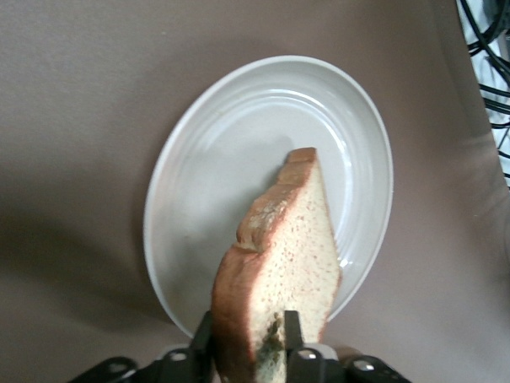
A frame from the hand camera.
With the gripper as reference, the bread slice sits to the right.
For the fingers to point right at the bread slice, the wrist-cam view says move up.
